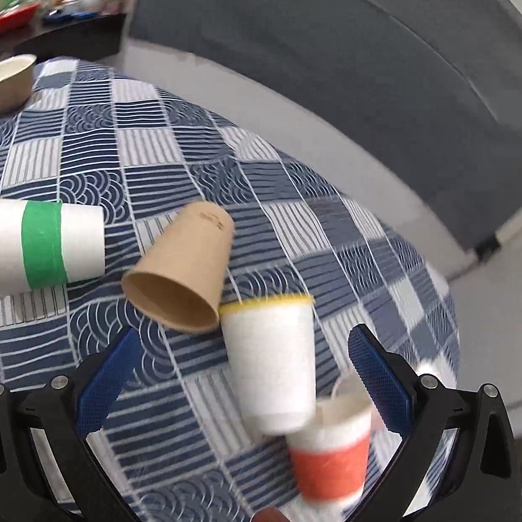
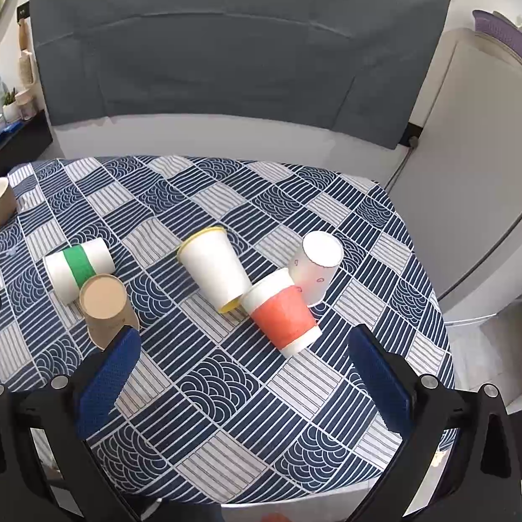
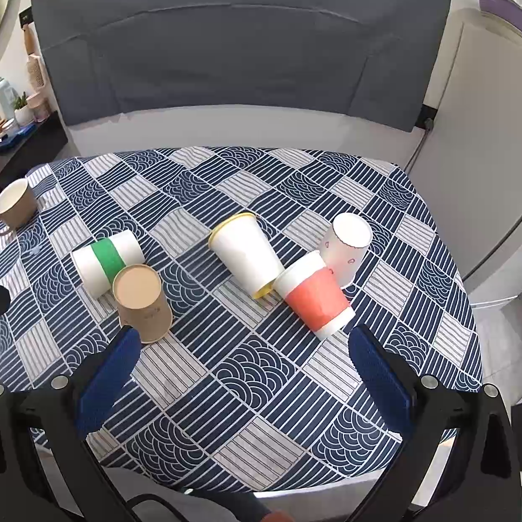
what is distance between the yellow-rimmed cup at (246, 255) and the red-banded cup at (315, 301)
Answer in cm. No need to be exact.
10
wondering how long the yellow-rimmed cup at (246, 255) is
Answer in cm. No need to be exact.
9
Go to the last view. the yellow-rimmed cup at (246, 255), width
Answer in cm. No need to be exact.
6
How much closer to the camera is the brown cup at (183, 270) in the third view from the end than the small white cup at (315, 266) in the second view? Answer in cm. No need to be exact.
13
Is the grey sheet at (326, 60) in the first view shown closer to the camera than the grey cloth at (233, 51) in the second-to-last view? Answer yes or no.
Yes
